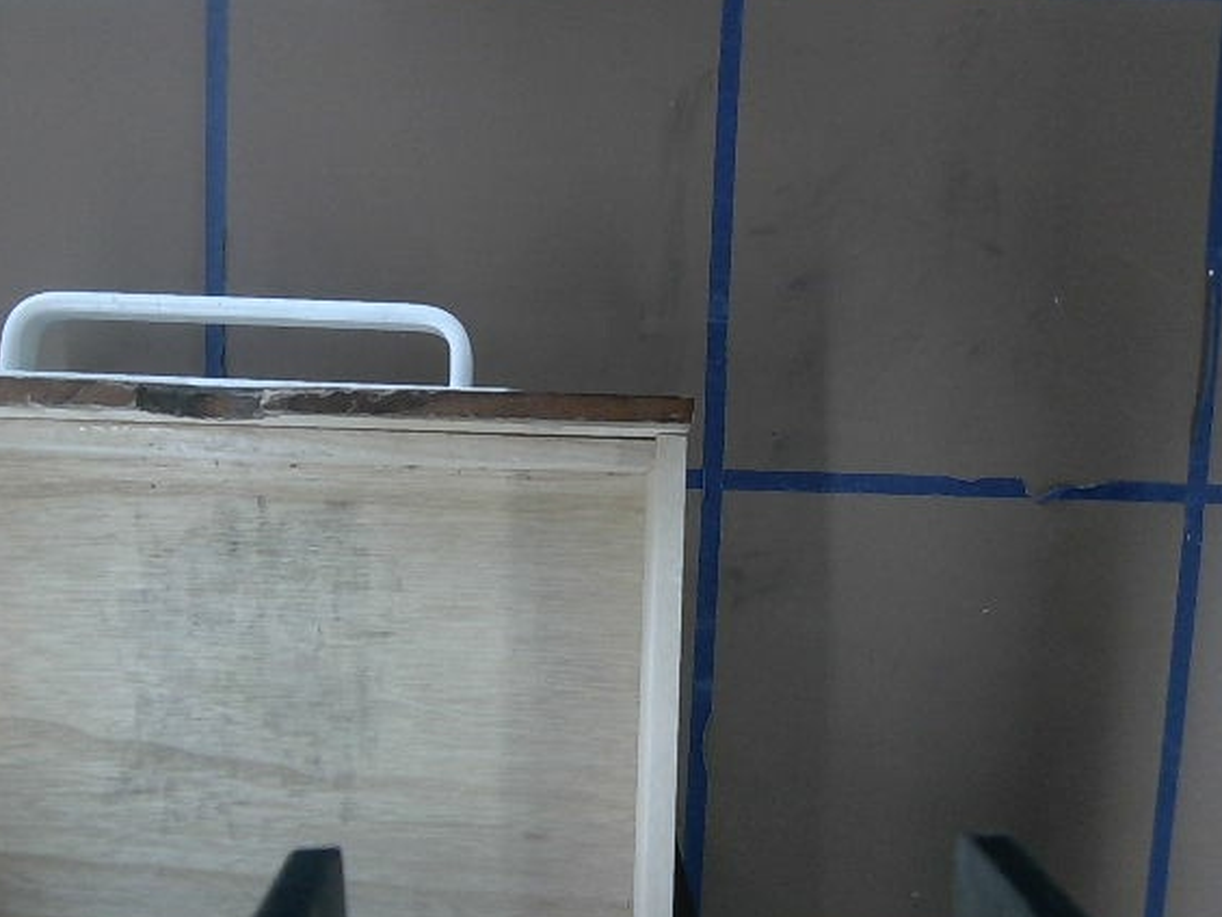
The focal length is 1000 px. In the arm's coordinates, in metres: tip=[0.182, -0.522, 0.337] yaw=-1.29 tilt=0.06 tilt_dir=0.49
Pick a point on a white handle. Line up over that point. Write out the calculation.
White handle: pixel (48, 308)
Spot straight below the gripper: (610, 626)
Offset right in the image ~ -0.193 m
Offset up in the image ~ 0.120 m
Image right, in the arm's axes = (cos(yaw), sin(yaw)) = (cos(-1.29), sin(-1.29)) = (0.277, -0.961)
Image up, in the arm's axes = (-sin(yaw), cos(yaw)) = (0.961, 0.277)
Move = offset right * image right + offset up * image up = -0.193 * (0.277, -0.961) + 0.120 * (0.961, 0.277) = (0.062, 0.219) m
New position = tip + move = (0.182, -0.522) + (0.062, 0.219) = (0.244, -0.303) m
Distance to move = sqrt(0.062**2 + 0.219**2) = 0.228 m
Already lined up (within 0.02 m)? 0.228 >= 0.02, so no
